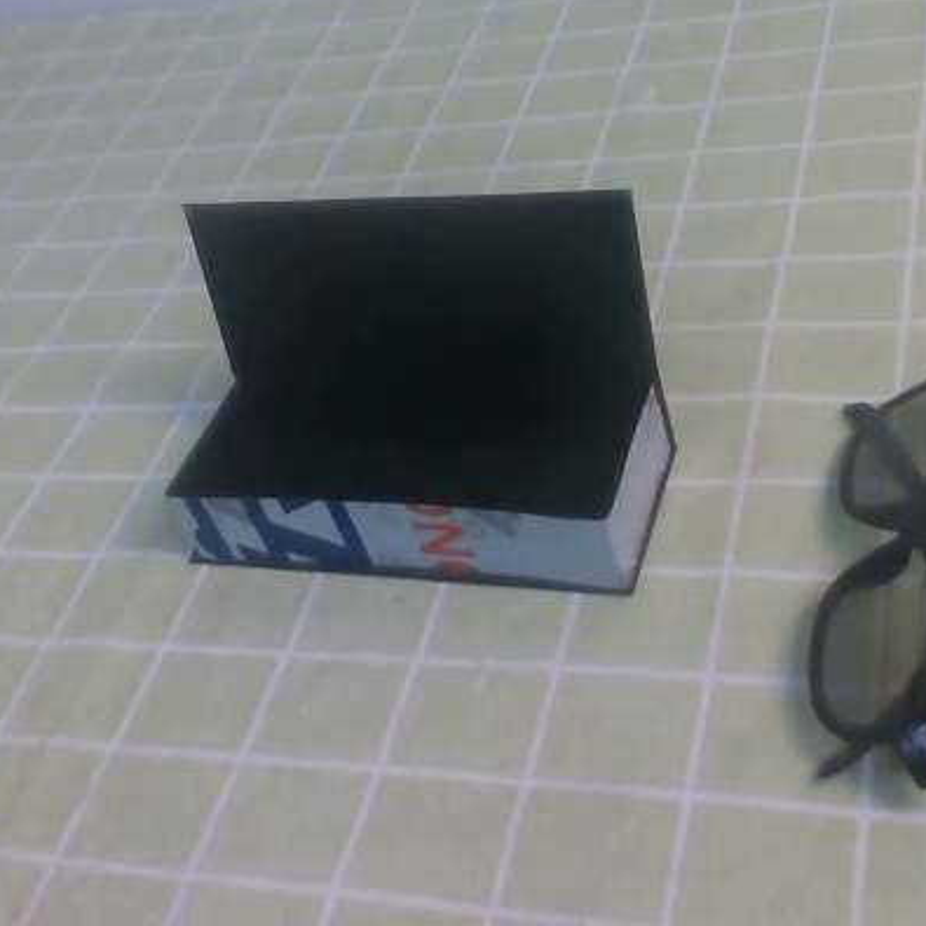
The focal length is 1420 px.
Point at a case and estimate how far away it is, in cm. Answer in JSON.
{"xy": [423, 390], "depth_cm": 48.9}
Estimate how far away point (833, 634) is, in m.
0.419
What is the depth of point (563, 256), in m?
0.445
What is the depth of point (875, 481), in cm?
44.0
